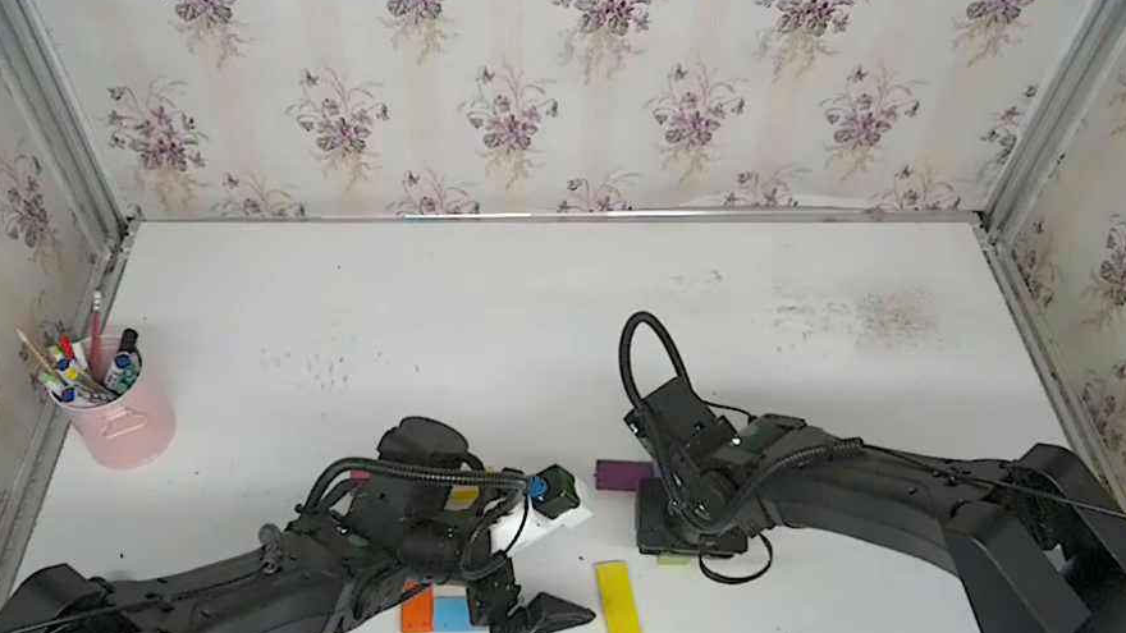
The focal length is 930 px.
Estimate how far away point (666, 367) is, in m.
0.869
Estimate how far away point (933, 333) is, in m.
1.131
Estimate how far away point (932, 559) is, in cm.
54.8
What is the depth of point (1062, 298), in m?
1.177
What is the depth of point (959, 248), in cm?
123.3
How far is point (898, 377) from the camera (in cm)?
110.5
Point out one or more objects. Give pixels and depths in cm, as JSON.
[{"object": "yellow long block", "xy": [625, 625], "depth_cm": 88.4}, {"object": "pink pen cup", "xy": [132, 430], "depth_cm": 94.8}]
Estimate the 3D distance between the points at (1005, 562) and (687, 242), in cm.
82.1
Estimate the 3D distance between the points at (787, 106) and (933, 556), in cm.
74.8
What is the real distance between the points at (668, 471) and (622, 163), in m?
0.589
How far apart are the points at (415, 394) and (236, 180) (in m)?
0.397
